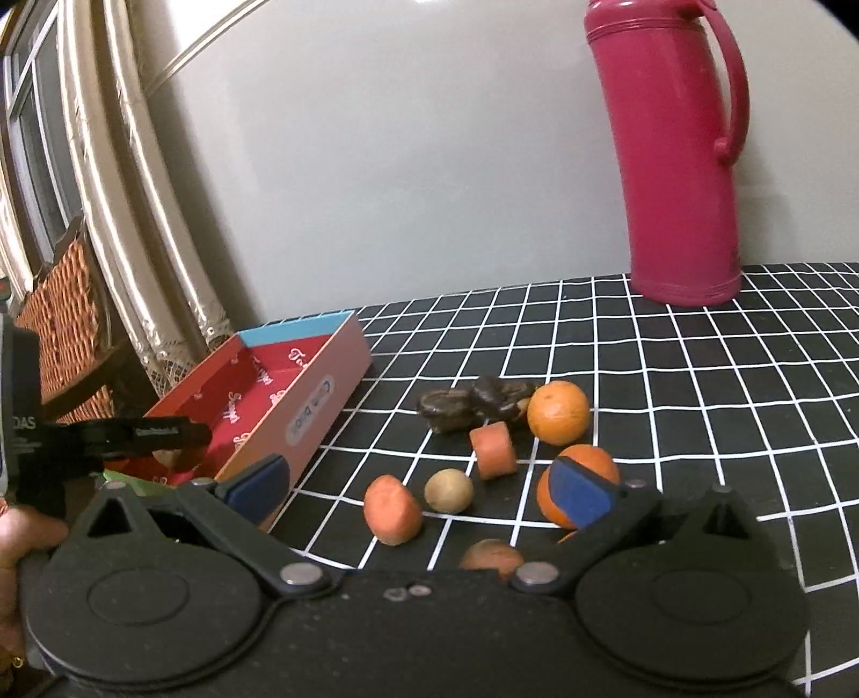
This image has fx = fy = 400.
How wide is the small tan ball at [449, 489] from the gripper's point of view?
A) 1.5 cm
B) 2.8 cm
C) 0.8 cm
B)

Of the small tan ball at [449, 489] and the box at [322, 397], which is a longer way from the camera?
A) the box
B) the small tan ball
A)

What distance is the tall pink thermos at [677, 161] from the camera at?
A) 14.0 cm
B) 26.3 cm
B)

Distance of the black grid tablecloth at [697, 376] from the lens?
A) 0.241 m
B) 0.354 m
A)

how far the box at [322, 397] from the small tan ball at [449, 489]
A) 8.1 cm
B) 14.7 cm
B)

